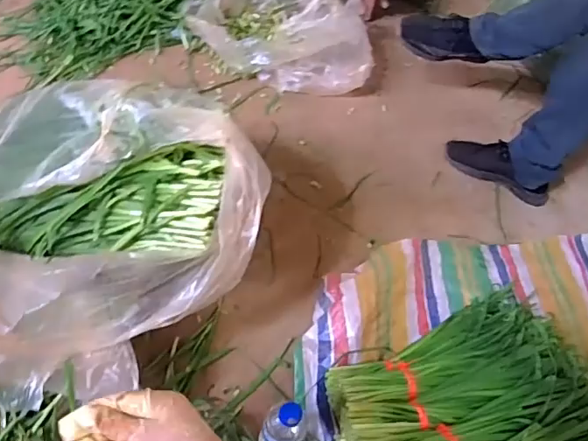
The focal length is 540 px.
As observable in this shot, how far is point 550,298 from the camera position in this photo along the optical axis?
1097 millimetres

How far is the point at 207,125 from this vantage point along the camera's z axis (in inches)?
29.98

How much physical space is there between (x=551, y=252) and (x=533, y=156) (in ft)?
0.74

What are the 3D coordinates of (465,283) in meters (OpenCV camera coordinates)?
(0.363, 0.125, 1.090)

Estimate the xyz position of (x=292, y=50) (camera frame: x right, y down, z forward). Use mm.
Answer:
(4, -422, 1293)

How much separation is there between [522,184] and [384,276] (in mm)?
496

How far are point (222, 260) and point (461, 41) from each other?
822mm

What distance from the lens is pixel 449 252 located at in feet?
3.63

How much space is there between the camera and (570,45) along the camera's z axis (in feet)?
3.24

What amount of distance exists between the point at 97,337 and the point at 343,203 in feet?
2.10

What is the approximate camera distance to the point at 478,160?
4.068ft

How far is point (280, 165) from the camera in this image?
47.45 inches

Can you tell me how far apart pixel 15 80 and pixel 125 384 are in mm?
1010

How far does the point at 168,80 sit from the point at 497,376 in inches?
42.15

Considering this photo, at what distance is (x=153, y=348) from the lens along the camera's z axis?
35.08 inches

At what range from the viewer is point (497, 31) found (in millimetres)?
1150

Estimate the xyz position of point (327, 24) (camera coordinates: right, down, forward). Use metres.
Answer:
(0.097, -0.510, 1.330)

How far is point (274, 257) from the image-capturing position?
1072mm
